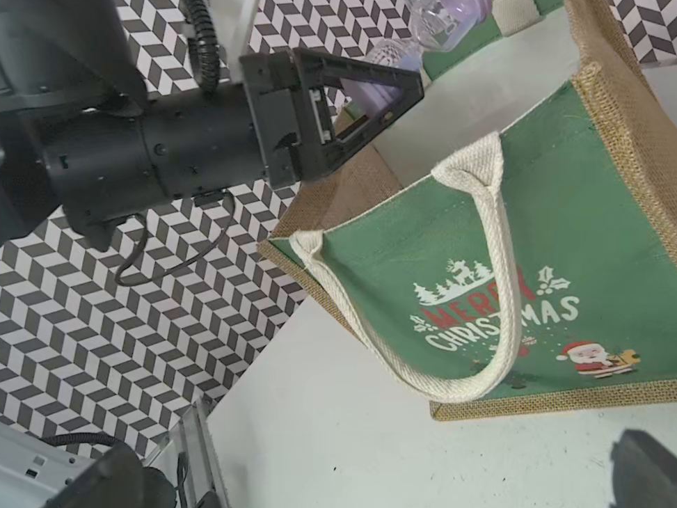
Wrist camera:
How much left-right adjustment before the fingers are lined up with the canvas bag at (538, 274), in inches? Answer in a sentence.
Seen from the wrist camera, the canvas bag at (538, 274) is offset from the fingertips by 4 inches to the right.

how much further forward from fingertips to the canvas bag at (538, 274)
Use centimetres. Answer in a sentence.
To be level with the canvas bag at (538, 274), the gripper must still advance 16 centimetres.

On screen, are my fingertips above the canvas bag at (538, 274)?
No.

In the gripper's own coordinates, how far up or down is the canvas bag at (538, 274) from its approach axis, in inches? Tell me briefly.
Move the gripper 3 inches down.

